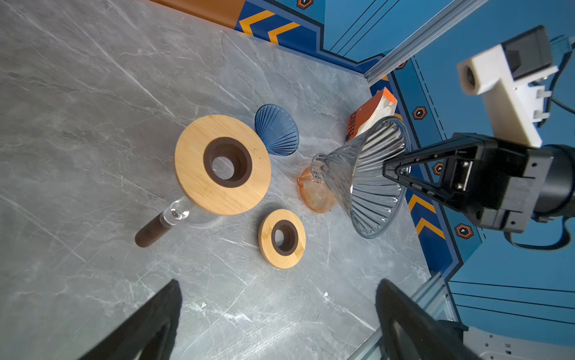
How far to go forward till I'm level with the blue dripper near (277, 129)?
34.4 cm.
